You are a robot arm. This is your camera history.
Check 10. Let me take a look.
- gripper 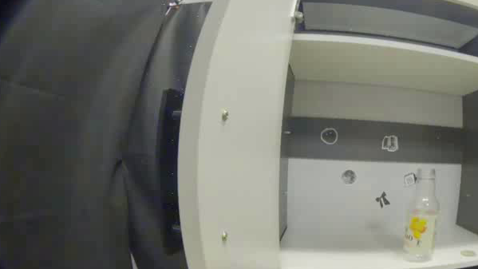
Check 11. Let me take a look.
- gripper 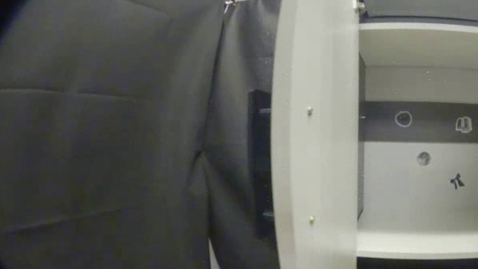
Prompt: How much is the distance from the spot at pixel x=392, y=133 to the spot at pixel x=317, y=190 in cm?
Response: 51.0

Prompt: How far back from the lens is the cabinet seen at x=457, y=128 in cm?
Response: 48.1

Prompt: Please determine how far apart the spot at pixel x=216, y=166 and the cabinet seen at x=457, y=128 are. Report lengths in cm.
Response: 98.3

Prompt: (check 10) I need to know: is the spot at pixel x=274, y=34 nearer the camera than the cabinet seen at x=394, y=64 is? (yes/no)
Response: yes

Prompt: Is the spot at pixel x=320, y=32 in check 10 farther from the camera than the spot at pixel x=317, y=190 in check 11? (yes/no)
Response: yes

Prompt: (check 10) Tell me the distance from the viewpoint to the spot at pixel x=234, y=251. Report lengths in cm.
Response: 20.1

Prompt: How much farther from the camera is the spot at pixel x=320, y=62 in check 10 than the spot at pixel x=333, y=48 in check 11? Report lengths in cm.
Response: 28.1

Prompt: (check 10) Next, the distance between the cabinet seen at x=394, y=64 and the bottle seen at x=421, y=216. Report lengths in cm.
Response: 36.9

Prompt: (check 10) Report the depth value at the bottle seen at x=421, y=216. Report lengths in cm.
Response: 34.7

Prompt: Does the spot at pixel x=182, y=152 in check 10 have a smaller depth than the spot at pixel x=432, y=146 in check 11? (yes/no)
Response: yes

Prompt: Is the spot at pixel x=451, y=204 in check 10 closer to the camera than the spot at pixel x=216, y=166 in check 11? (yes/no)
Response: yes

